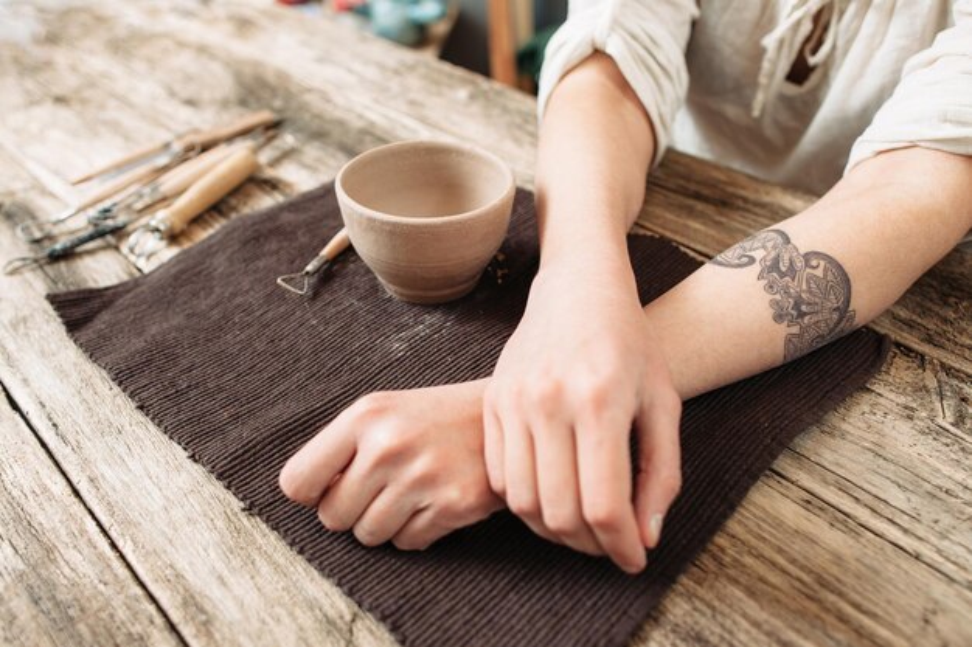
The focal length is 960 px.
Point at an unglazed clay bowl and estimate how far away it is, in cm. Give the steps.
Pixel: (426, 216)
Edges: (337, 200), (506, 228)
Size in pixels = sqrt((506 - 337)**2 + (228 - 200)**2) = 171 px
Physical size ~ 10.5 cm
Depth = focal length * physical size / size in pixels = 960 * 10.5 / 171 = 58.9 cm
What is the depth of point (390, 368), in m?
0.56
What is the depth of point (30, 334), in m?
0.60
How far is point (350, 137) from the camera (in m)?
0.83
